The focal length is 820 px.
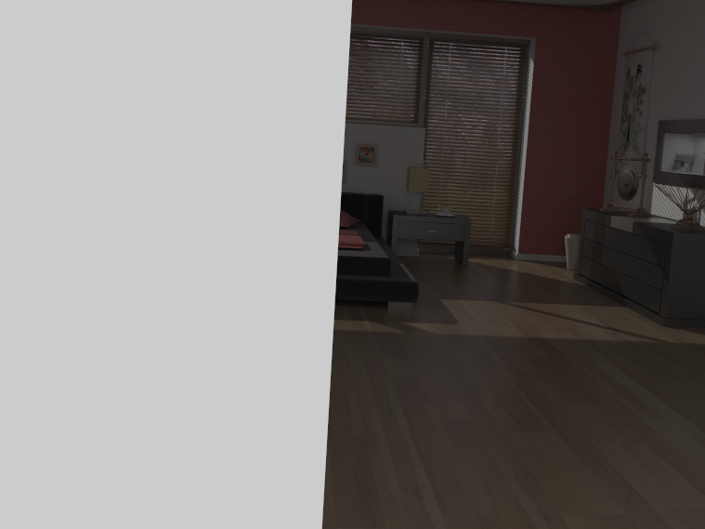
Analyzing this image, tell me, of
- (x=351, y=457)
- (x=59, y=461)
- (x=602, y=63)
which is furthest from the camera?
(x=602, y=63)

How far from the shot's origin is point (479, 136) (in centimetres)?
789

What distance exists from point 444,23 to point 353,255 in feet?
10.2

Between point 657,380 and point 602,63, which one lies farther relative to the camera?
point 602,63

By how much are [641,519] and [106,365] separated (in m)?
1.82

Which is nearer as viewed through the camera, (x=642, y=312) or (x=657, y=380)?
(x=657, y=380)

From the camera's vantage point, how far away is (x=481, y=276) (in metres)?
6.80

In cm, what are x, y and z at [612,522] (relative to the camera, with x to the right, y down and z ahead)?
(77, 77, 246)

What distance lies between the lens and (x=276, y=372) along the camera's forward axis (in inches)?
52.9

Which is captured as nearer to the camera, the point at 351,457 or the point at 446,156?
the point at 351,457

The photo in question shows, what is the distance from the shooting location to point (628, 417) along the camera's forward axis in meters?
3.42

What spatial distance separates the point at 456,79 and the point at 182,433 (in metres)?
6.87

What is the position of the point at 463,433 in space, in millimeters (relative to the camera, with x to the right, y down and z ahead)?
(419, 639, 3131)

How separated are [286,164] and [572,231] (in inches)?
255

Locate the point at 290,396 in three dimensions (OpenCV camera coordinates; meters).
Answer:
(-0.10, 0.21, 1.35)

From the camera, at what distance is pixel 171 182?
1.29 m

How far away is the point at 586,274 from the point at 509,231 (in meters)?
1.47

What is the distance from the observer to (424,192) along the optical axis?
753 centimetres

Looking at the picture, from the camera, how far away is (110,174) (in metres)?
1.28

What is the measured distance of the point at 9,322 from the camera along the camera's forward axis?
4.28 feet

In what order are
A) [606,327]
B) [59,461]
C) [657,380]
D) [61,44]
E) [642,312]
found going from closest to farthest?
1. [61,44]
2. [59,461]
3. [657,380]
4. [606,327]
5. [642,312]

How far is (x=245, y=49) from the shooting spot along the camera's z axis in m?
1.26

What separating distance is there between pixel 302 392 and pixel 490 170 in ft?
22.4
